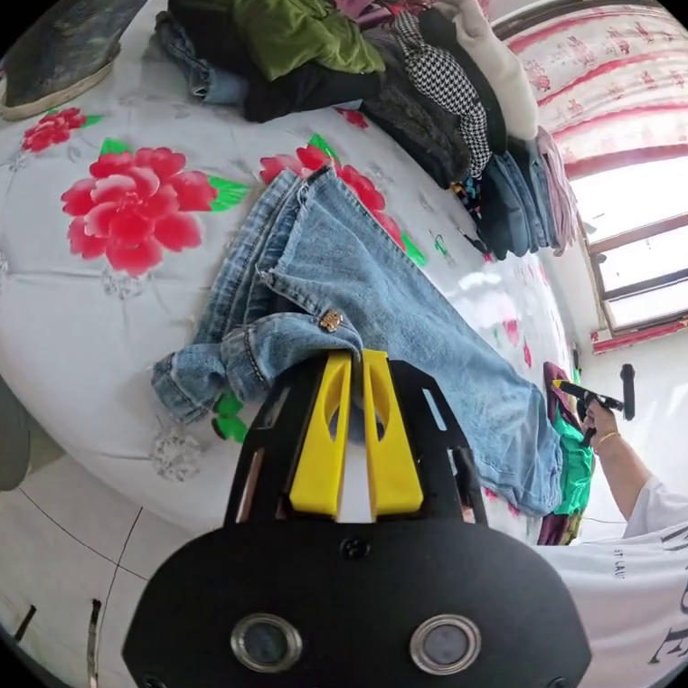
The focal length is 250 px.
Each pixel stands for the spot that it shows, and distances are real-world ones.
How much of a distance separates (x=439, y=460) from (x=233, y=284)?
18.2 centimetres

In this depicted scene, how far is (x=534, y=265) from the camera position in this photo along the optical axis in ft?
4.01

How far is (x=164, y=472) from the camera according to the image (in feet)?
0.41

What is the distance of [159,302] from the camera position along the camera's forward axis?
0.482 feet

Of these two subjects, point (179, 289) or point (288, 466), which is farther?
point (179, 289)

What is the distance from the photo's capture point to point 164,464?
126 mm

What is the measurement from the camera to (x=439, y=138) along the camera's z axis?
405 millimetres

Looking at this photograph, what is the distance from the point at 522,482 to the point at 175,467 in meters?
0.59

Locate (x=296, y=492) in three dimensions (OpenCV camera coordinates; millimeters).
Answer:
(-13, 40, 62)

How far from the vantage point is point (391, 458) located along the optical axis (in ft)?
0.23

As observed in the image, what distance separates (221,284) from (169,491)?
14.8 cm

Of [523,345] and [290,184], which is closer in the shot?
[290,184]

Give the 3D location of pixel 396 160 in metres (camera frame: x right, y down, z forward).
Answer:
(0.094, -0.348, 0.405)

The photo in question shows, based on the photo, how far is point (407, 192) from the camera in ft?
1.28

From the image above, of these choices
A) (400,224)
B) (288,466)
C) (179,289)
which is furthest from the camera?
(400,224)

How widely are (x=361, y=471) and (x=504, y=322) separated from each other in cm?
55.1

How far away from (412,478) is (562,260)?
93.53 inches

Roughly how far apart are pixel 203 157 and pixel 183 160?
0.066 ft

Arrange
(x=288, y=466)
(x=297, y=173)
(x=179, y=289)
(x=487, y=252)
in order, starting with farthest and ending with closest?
(x=487, y=252) > (x=297, y=173) > (x=179, y=289) > (x=288, y=466)

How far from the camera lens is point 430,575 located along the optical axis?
0.04 meters

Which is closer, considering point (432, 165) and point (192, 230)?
point (192, 230)

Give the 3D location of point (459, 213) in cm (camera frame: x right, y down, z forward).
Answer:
(28.1, -32.4, 54.3)

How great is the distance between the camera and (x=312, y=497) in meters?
0.06
